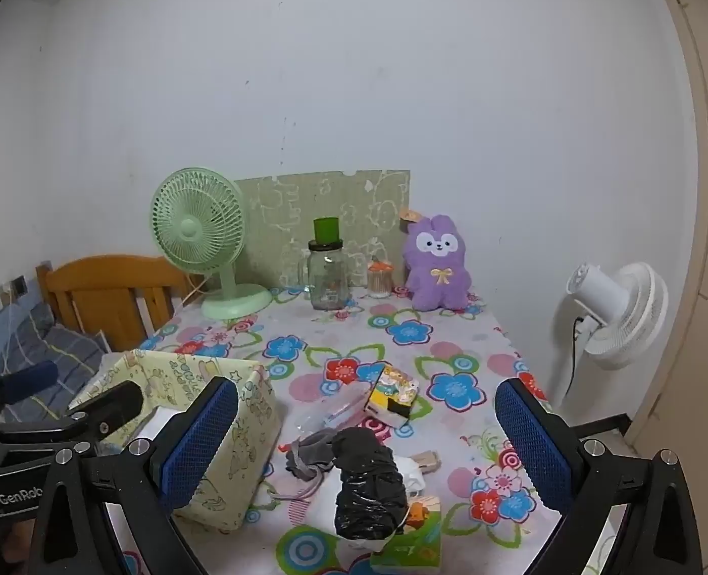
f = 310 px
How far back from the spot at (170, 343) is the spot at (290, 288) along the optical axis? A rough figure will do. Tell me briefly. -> I'd say 25 cm.
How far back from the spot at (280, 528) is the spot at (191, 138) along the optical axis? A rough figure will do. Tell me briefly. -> I'd say 46 cm.
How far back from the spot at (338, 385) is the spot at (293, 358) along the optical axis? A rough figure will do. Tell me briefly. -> I'd say 7 cm.
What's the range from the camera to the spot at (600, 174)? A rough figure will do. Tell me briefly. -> Roughly 61 cm from the viewpoint.
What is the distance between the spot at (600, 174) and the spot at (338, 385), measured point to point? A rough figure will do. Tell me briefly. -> ~85 cm
